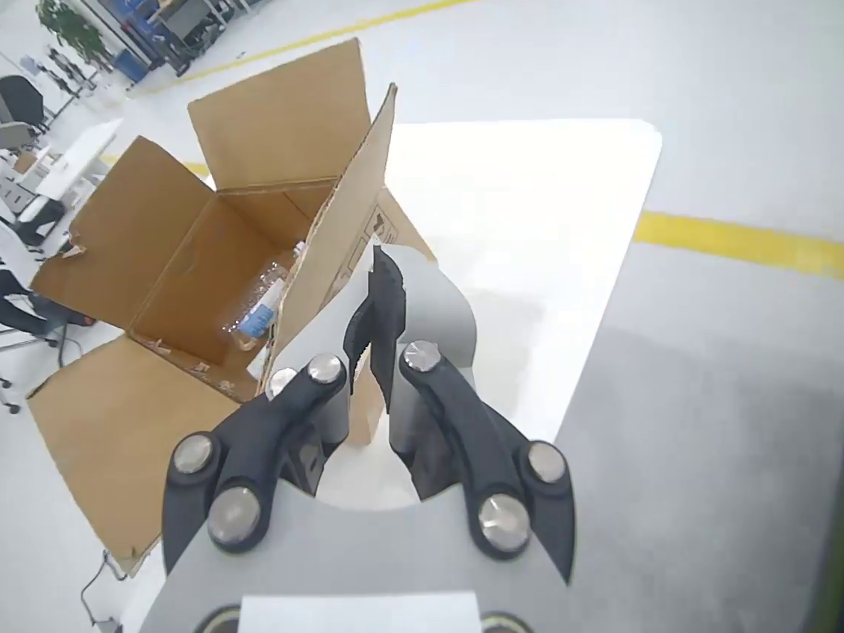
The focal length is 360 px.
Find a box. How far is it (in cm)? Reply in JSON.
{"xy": [159, 251], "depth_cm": 47.5}
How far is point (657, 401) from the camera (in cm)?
76.3
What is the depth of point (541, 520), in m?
0.061
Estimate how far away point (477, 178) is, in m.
0.499
